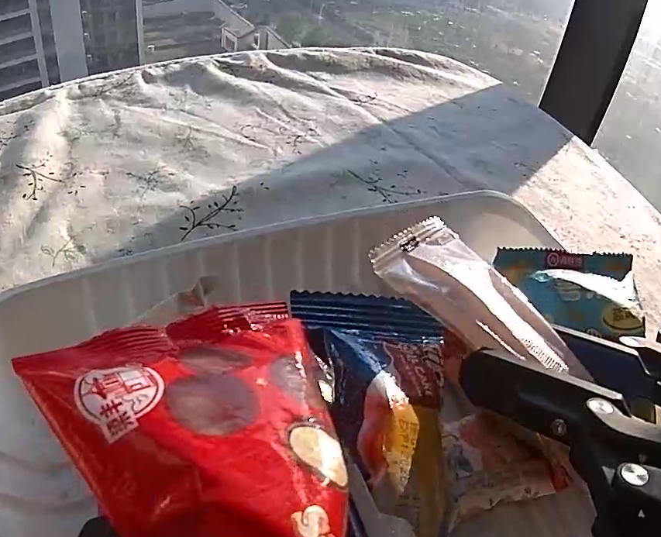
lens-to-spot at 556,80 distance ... 26.0 inches
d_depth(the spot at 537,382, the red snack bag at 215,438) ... 1.9 inches
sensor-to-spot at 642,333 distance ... 6.5 inches
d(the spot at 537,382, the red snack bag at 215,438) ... 3.7 inches
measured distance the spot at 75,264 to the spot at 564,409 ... 7.8 inches
